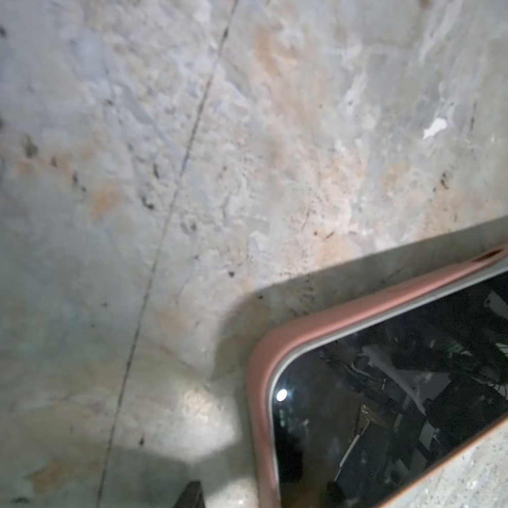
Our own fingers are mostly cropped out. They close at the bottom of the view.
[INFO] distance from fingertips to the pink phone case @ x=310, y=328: 4.6 cm
